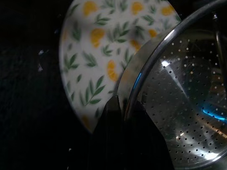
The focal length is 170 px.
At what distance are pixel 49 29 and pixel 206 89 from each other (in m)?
0.15

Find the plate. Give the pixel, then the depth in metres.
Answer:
(98, 50), 0.151 metres

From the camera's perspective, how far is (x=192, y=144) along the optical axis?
163mm

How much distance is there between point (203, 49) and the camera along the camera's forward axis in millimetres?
152

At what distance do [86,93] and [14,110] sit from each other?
0.05 meters

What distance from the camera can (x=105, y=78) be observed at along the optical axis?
0.495ft

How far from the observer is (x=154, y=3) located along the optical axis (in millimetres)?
194

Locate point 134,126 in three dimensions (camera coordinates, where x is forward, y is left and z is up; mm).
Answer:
(78, -9, -19)

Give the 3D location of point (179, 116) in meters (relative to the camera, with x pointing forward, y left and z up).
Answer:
(0.161, -0.060, -0.029)

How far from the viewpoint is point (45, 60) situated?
133 millimetres

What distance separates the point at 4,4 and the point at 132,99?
0.369ft

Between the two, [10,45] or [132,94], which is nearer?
[132,94]

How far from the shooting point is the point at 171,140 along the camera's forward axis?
6.16 inches

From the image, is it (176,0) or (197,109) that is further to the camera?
(176,0)

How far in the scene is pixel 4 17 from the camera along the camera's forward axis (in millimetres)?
115

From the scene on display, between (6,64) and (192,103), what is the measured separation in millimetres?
158

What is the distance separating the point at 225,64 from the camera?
13.3cm
